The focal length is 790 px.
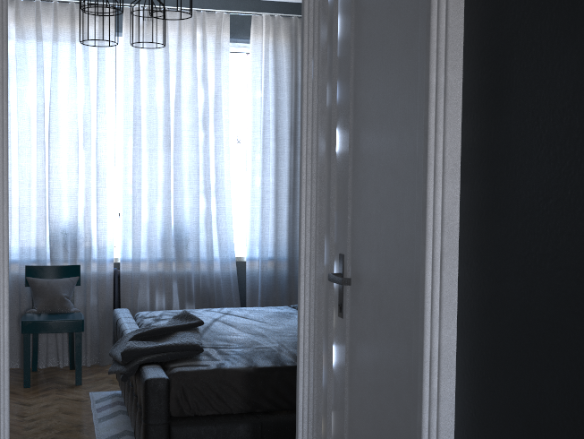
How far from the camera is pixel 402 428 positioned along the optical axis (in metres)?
2.17

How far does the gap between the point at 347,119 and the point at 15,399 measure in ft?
11.6

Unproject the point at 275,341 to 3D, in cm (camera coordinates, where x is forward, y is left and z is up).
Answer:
(405, 8, -62)

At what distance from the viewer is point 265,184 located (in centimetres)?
638

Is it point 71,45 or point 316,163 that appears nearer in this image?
point 316,163

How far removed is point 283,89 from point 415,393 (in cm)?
459

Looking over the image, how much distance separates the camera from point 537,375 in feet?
5.00

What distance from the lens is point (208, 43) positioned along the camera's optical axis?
627cm

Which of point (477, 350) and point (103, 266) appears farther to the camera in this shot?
point (103, 266)

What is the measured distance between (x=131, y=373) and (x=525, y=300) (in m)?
2.45

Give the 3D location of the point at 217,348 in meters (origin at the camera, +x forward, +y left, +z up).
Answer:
(3.91, 0.37, -0.64)

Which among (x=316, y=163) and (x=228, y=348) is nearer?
(x=316, y=163)

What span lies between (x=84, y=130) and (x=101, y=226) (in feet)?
2.43

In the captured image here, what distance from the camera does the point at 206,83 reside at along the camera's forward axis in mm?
6202

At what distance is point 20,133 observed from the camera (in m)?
5.83

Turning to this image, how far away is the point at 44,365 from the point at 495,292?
495 cm

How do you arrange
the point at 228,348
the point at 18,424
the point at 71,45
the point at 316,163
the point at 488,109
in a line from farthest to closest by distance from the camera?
the point at 71,45 → the point at 18,424 → the point at 228,348 → the point at 316,163 → the point at 488,109

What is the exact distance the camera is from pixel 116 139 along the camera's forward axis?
646 centimetres

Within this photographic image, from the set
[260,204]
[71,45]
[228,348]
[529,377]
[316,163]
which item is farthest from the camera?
[260,204]

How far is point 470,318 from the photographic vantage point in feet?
5.79

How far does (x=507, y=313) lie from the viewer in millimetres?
1625

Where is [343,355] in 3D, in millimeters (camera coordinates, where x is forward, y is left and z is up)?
(2588, -168, -441)

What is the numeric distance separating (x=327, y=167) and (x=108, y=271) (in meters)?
3.78
